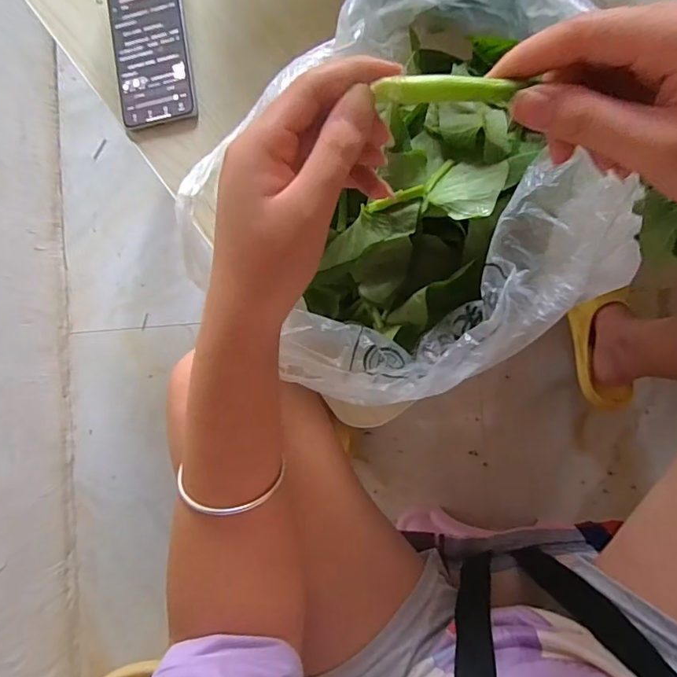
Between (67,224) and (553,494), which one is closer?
(553,494)

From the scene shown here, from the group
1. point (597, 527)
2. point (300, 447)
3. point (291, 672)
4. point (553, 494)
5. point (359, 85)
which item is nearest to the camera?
point (359, 85)

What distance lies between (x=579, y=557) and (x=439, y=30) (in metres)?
0.494

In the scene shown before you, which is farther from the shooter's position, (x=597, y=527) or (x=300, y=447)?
(x=597, y=527)

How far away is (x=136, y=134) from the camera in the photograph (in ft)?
1.553

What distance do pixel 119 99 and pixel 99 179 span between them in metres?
0.556

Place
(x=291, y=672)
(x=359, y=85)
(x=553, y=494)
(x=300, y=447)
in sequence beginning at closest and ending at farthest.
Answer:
(x=359, y=85), (x=291, y=672), (x=300, y=447), (x=553, y=494)

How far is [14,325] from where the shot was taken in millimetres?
831

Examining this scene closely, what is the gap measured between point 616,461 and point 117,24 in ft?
2.905

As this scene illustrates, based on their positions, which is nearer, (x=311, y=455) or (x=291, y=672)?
(x=291, y=672)

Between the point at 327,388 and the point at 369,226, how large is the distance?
110mm

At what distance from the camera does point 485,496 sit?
817mm

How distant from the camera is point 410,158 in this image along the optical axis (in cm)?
31.4

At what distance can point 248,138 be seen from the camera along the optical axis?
21.0 cm

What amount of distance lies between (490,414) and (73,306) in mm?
810

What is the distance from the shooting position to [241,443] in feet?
0.888

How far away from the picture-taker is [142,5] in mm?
473

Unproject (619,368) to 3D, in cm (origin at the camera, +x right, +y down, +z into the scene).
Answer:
(39.1, 4.2, 67.4)

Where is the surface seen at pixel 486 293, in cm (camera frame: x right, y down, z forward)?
(8.8, -2.7, 29.1)

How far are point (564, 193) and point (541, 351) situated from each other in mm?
574

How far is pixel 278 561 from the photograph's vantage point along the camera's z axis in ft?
1.074

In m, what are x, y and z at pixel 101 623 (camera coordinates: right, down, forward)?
(-0.445, 0.536, 0.918)

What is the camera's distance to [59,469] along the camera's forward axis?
901mm
